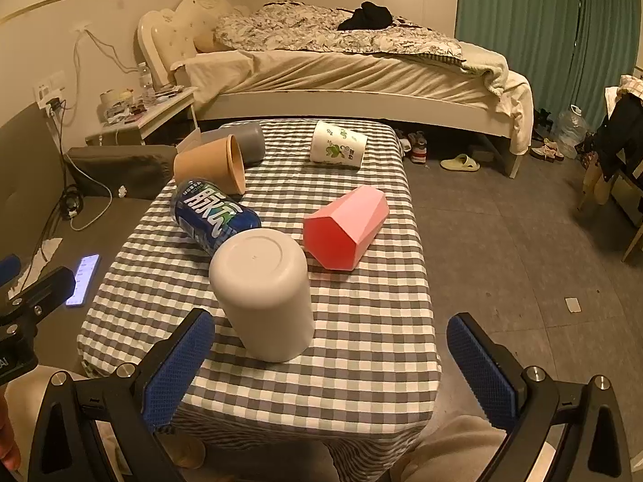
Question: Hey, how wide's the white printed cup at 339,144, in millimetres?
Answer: 80 mm

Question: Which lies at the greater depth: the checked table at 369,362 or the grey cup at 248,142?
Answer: the grey cup

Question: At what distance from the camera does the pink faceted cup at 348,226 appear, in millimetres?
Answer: 256 mm

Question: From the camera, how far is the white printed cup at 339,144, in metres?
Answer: 0.401 m

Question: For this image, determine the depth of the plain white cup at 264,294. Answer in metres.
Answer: 0.159 m

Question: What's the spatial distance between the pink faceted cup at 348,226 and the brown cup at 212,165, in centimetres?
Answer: 19.9 cm

